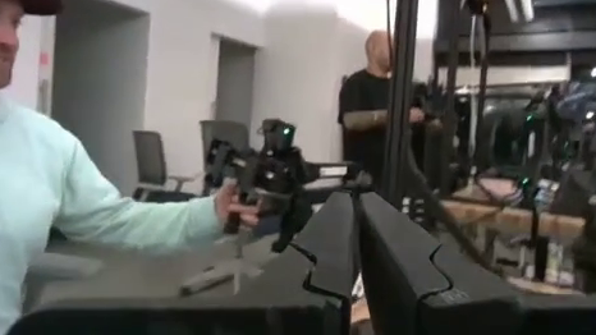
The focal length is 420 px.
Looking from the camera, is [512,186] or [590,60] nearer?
[512,186]

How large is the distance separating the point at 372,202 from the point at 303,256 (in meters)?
0.032

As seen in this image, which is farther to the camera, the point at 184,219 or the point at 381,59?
the point at 381,59

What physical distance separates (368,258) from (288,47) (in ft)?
14.271

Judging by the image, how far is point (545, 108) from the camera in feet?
5.821

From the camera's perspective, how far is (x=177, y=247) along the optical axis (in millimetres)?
812

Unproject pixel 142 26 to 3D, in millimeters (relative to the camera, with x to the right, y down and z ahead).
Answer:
(-1348, -1234, 3647)

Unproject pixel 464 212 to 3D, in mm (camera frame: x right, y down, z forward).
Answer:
(713, 193, 1745)

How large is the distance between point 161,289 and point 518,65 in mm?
4102

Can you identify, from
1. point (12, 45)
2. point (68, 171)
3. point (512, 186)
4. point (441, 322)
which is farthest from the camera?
point (512, 186)

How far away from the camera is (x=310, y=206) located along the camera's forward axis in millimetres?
933

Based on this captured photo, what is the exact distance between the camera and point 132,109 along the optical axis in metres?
3.709

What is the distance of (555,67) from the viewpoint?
13.716 feet

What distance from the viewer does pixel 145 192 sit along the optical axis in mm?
3484

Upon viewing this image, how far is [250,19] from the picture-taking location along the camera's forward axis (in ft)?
14.463

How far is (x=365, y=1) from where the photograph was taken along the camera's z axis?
13.905 ft

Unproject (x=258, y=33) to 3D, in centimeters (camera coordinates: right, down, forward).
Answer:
(-41.3, -144.2, 445.4)

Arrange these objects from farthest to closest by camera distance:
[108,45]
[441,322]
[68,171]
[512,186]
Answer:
[108,45]
[512,186]
[68,171]
[441,322]

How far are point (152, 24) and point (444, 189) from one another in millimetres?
2949

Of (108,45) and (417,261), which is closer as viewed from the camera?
(417,261)

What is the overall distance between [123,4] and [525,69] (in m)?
4.010

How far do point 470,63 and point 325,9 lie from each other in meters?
1.498

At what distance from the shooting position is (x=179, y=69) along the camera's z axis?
3.913 m
